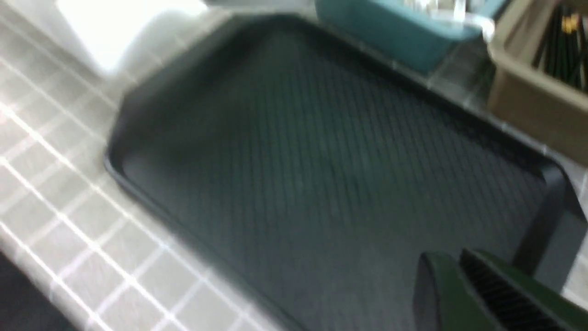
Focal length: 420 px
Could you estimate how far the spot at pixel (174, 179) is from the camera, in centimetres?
42.0
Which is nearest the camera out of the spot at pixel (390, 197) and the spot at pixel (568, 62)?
spot at pixel (390, 197)
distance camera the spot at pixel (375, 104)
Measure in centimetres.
49.7
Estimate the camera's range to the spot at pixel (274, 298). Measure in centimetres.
36.5
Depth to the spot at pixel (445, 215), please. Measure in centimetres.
42.1
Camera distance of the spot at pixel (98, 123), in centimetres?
44.8
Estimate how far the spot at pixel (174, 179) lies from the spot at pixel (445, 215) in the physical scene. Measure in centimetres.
27.6
